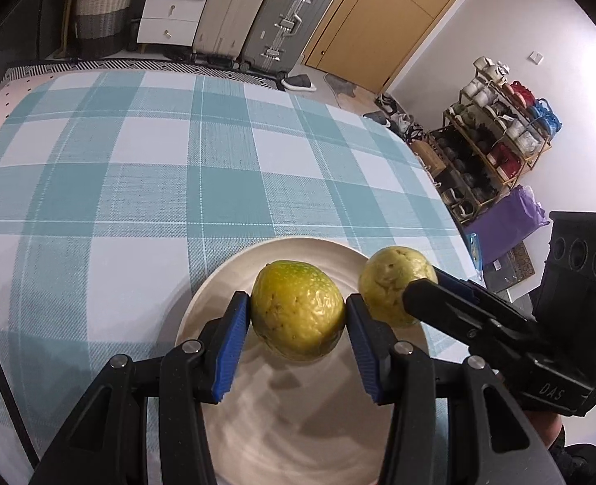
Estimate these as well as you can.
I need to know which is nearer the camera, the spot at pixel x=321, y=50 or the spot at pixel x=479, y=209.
spot at pixel x=479, y=209

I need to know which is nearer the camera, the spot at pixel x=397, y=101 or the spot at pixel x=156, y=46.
spot at pixel x=156, y=46

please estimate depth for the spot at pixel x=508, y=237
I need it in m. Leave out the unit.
1.3

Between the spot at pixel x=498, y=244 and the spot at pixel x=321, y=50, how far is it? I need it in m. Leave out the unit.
2.4

